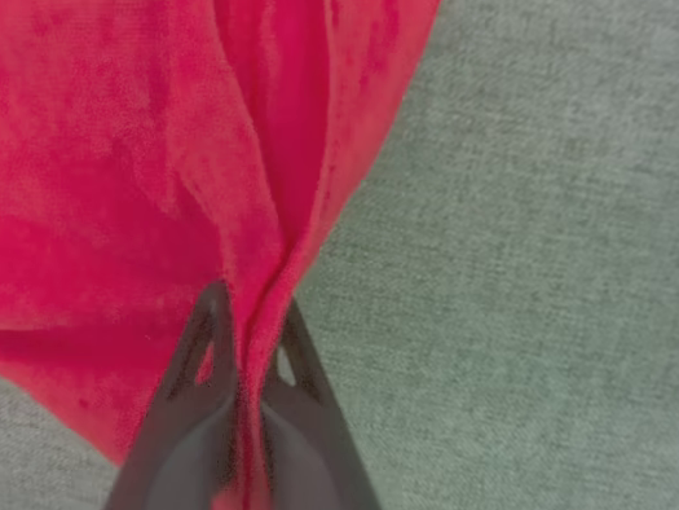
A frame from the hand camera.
the point at x=362, y=3 camera distance (cm): 9.4
the point at x=362, y=3 → the point at x=502, y=61 length (cm): 2.6
depth to the point at x=502, y=61 (cm): 10.6
true distance the point at x=148, y=224 to the point at x=639, y=395 (cm): 9.2
further back: the point at x=639, y=395 or the point at x=148, y=224: point at x=639, y=395
sensor-to-point at x=331, y=284 distance (cm): 11.6
